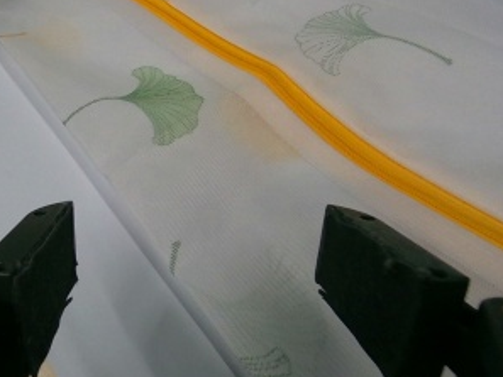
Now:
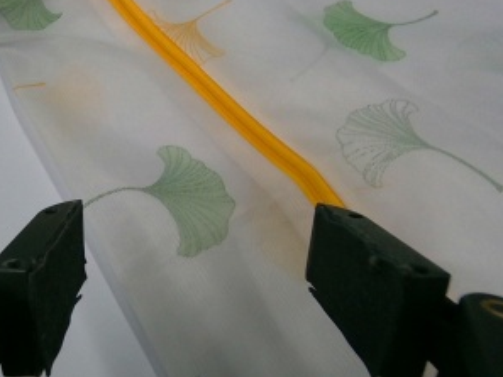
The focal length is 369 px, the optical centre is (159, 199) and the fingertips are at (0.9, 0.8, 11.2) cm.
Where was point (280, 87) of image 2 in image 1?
[242, 8]
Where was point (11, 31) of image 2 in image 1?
out of view
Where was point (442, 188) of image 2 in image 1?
[396, 68]
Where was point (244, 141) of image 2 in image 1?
[211, 55]
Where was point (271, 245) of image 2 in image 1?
[239, 128]
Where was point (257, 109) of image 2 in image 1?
[221, 28]
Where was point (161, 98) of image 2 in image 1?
[133, 31]
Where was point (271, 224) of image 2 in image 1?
[238, 111]
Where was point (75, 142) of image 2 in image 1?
[56, 73]
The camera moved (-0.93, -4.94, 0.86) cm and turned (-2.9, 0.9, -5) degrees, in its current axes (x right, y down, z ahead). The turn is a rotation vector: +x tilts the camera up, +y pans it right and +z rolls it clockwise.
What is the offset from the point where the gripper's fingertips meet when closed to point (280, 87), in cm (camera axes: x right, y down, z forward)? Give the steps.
In image 1: (242, 8)
Lens distortion: small
Corrected for the turn = (242, 8) rotated by (2.9, -0.9, 5) degrees = (256, -8)
Shift in y = -8 - 87 = -95 px
Pixels from centre = -8 - 199 = -207 px
Depth = (focal length * move down - pixels from centre * move ahead) / shift = (369 * (-4.94) - (-207) * 0.86) / (-95) = (-1822.86 - (-178.02)) / (-95) = -1644.84 / (-95) = 17.3 cm
Right of the camera = (x - centre x) * depth / focal length = (280 - 159) * 17.3 / 369 = 5.7 cm
Down from the camera = (y - centre y) * depth / focal length = (87 - 199) * 17.3 / 369 = -5.3 cm
Offset = (right, down, depth) - fingertips = (5.7, -5.3, 17.3) - (0.9, 0.8, 11.2) = (4.8, -6.1, 6.1) cm
Would closing now pinch that exact spot? no
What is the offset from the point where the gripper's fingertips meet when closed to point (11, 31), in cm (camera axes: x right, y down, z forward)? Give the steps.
In image 1: out of view, so can't triangulate
Depth by eye ≈ 20.9 cm
Right of the camera = (x - centre x) * depth / focal length = (11 - 159) * 20.9 / 369 = -8.4 cm
Down from the camera = (y - centre y) * depth / focal length = (31 - 199) * 20.9 / 369 = -9.5 cm
Offset = (right, down, depth) - fingertips = (-8.4, -9.5, 20.9) - (0.9, 0.8, 11.2) = (-9.3, -10.3, 9.7) cm
Would closing now pinch that exact spot? no
